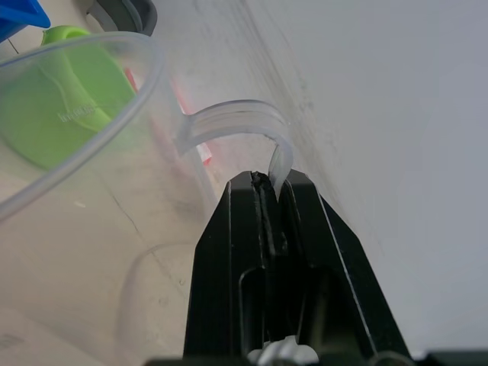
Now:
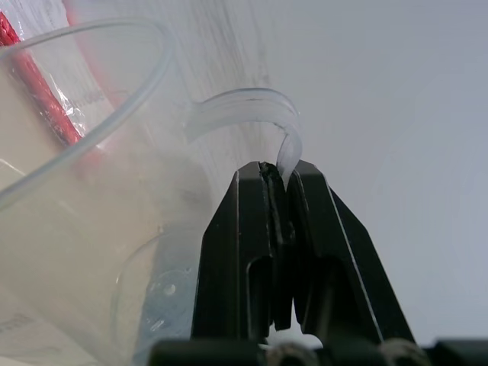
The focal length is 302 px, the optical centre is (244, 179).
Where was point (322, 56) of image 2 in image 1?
[355, 78]
